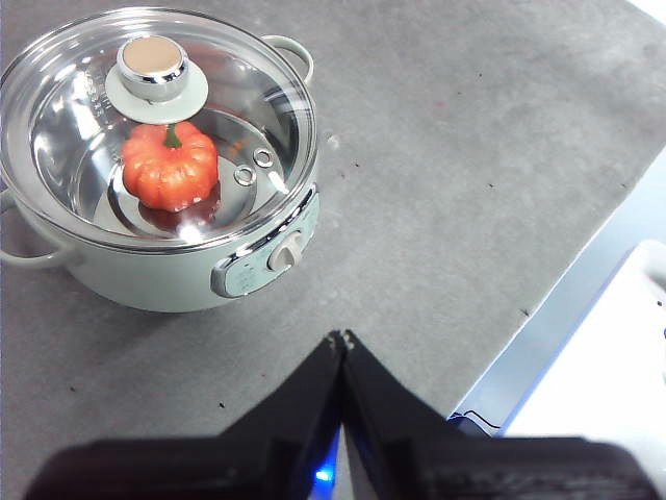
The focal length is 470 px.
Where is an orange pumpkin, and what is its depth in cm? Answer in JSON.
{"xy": [169, 167], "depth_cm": 39.3}
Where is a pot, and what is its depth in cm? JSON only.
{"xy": [187, 255], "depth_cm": 33.8}
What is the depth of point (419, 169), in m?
0.568
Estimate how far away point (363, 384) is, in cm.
9.7
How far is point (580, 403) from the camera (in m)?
0.464
